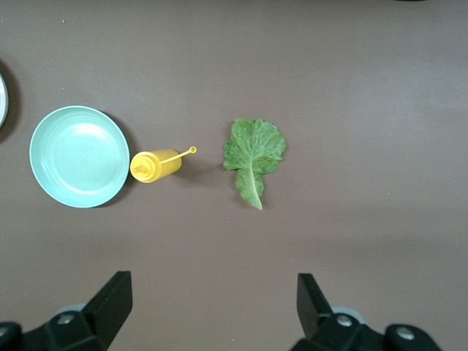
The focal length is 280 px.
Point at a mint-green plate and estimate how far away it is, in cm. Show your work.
Position in the image: (78, 148)
Opposite edges: (79, 106), (79, 207)
Size in the image = 207 - 106 = 101 px
Actual size ≈ 19.8 cm
Distance = focal length × actual size / size in the image = 280 × 19.8 / 101 = 54.9 cm
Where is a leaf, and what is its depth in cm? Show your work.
Position in the image: (256, 145)
Opposite edges: (238, 189), (265, 121)
Size in the image = √((265 - 238)² + (189 - 121)²) = 73 px
Actual size ≈ 14.0 cm
Distance = focal length × actual size / size in the image = 280 × 14.0 / 73 = 53.7 cm
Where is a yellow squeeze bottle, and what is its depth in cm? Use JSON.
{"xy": [150, 166], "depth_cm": 41.4}
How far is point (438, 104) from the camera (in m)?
0.53
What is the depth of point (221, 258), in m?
0.59
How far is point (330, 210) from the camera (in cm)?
56.6
